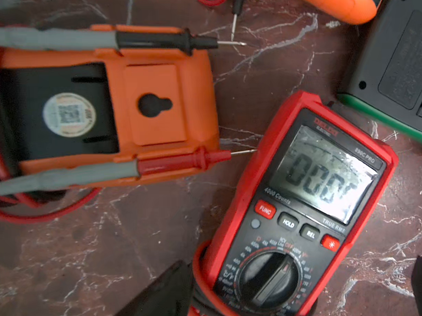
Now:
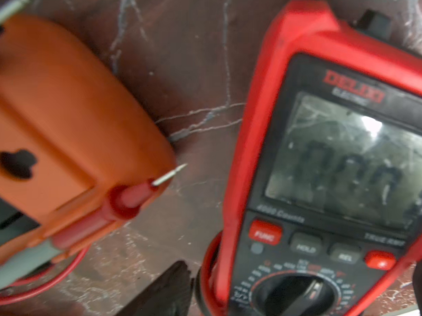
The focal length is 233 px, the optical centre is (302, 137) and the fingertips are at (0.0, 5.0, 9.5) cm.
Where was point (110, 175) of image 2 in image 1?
[203, 138]
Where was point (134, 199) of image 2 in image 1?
[216, 157]
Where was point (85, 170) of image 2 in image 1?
[188, 128]
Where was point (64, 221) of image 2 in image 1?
[158, 153]
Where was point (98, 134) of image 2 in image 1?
[207, 113]
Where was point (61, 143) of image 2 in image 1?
[191, 106]
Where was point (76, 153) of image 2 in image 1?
[194, 116]
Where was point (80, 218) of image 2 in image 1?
[173, 155]
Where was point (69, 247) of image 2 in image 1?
[144, 173]
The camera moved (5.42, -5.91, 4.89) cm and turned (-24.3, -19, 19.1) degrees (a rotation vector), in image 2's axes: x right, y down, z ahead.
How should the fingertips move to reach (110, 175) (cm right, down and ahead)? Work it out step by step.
Same point in image 1: (203, 138)
Lens distortion: small
With the camera's turn undone = (203, 138) rotated by (24.3, 19, -19.1) degrees = (271, 59)
Parallax in x = 271 − 110 = 161 px
Pixels from centre = 271 − 302 = -31 px
Depth = (focal length × move right − pixels from centre × move ahead) ÷ parallax = (233 × 5.42 − (-31) × 4.89) ÷ 161 = (1262.86 − (-151.59)) ÷ 161 = 1414.45 ÷ 161 = 8.8 cm
Right of the camera ≈ -7.3 cm
Down from the camera ≈ 1.3 cm
From the fingertips = (right, down, depth) − fingertips = (-7.3, 1.3, 8.8) − (0.0, 5.0, 9.5) = (-7.3, -3.7, -0.7) cm
Between the fingers? no
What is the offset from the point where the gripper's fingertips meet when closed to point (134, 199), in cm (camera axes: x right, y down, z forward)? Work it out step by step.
Same point in image 1: (216, 157)
Lens distortion: small
With the camera's turn undone = (216, 157) rotated by (24.3, 19, -19.1) degrees = (289, 72)
Parallax in x = 289 − 134 = 155 px
Pixels from centre = 289 − 302 = -13 px
Depth = (focal length × move right − pixels from centre × move ahead) ÷ parallax = (233 × 5.42 − (-13) × 4.89) ÷ 155 = (1262.86 − (-63.57)) ÷ 155 = 1326.43 ÷ 155 = 8.6 cm
Right of the camera ≈ -6.3 cm
Down from the camera ≈ 2.1 cm
From the fingertips = (right, down, depth) − fingertips = (-6.3, 2.1, 8.6) − (0.0, 5.0, 9.5) = (-6.3, -2.9, -0.9) cm
Between the fingers? no
